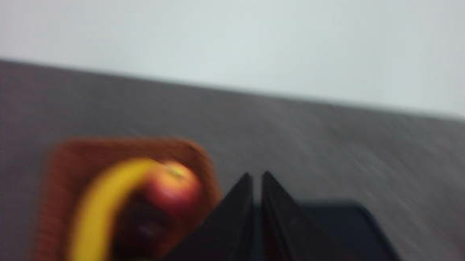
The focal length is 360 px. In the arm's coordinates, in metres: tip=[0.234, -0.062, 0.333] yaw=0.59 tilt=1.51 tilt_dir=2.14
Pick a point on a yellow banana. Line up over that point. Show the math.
Yellow banana: at (101, 216)
Where the gripper would land: below the image
Offset right in the image ≈ -0.110 m
Offset up in the image ≈ 0.211 m
Image right, in the arm's axes = (cos(yaw), sin(yaw)) = (cos(0.59), sin(0.59)) = (0.831, 0.556)
Image up, in the arm's axes = (-sin(yaw), cos(yaw)) = (-0.556, 0.831)
Move = offset right · image right + offset up · image up = -0.110 · (0.831, 0.556) + 0.211 · (-0.556, 0.831) = (-0.209, 0.114) m
New position = tip + move = (0.234, -0.062) + (-0.209, 0.114) = (0.025, 0.052) m
Length of the move = √((-0.209)² + 0.114²) = 0.238 m
Already lined up (within 0.02 m)? 0.238 ≥ 0.02, so no
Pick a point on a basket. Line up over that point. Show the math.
Basket: at (69, 160)
Where the gripper would land: below the image
Offset right in the image ≈ -0.179 m
Offset up in the image ≈ 0.285 m
Image right, in the arm's axes = (cos(yaw), sin(yaw)) = (cos(0.59), sin(0.59)) = (0.831, 0.556)
Image up, in the arm's axes = (-sin(yaw), cos(yaw)) = (-0.556, 0.831)
Move = offset right · image right + offset up · image up = -0.179 · (0.831, 0.556) + 0.285 · (-0.556, 0.831) = (-0.307, 0.137) m
New position = tip + move = (0.234, -0.062) + (-0.307, 0.137) = (-0.073, 0.075) m
Length of the move = √((-0.307)² + 0.137²) = 0.336 m
Already lined up (within 0.02 m)? 0.336 ≥ 0.02, so no
